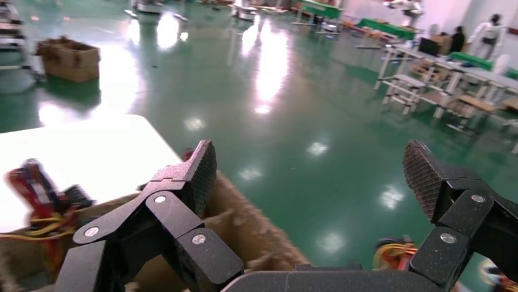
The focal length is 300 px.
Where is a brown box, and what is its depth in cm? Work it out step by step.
Position in the image: (68, 58)
Opposite edges: (63, 79), (73, 40)
Size in pixels = sqrt((73 - 63)**2 + (79 - 40)**2) = 40 px
Physical size ~ 37.3 cm
Depth = focal length * physical size / size in pixels = 300 * 37.3 / 40 = 279.8 cm
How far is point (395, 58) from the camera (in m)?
6.126
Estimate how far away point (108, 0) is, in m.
5.633
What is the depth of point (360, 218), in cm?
208.8
